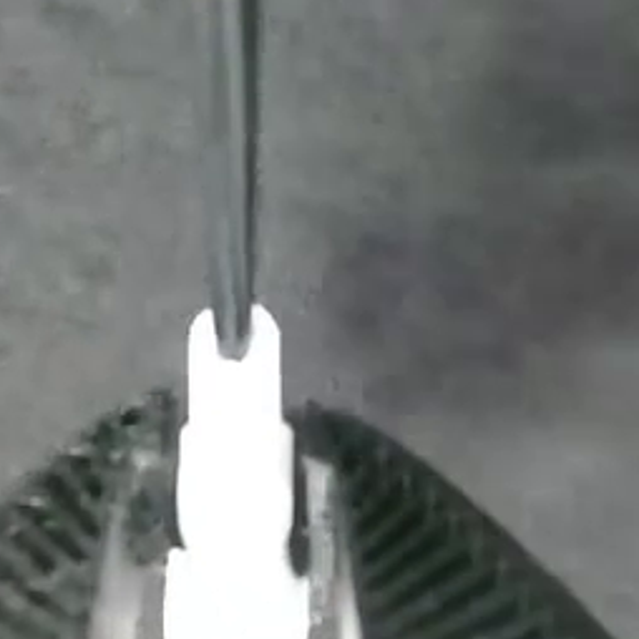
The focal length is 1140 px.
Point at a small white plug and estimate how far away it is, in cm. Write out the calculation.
Position in the image: (235, 594)
Opposite edges: (177, 491), (293, 491)
Size in the image = 293 − 177 = 116 px
Actual size ≈ 1.2 cm
Distance from the camera = focal length × actual size ÷ size in the image = 1140 × 1.2 ÷ 116 = 11.8 cm
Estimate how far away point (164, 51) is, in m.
0.112
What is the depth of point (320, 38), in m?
0.109
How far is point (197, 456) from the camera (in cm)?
11.7
